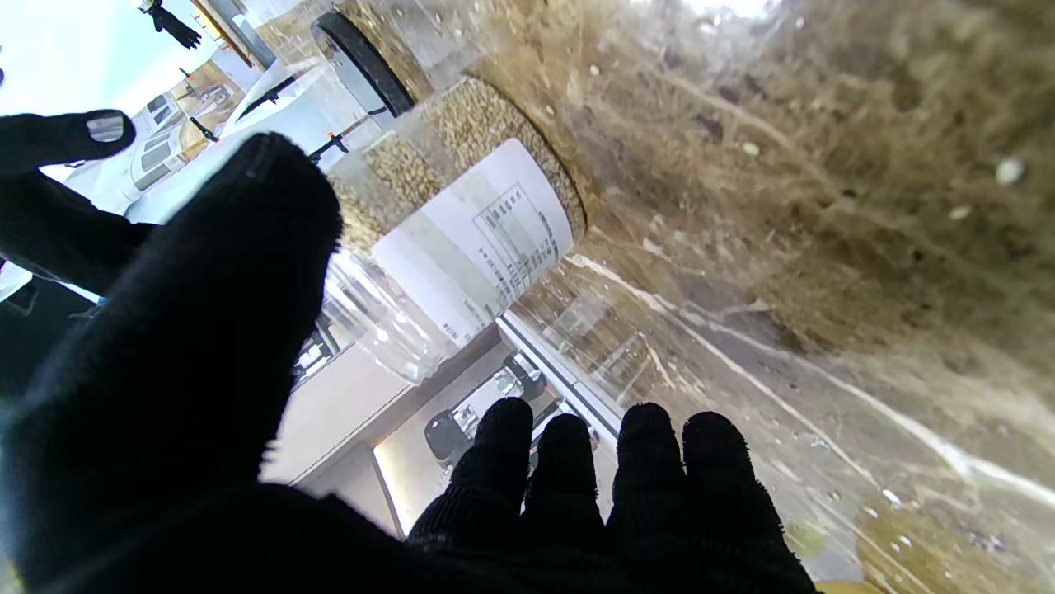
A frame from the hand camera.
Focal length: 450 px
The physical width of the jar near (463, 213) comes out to 83 mm.
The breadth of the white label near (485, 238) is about 59 mm.
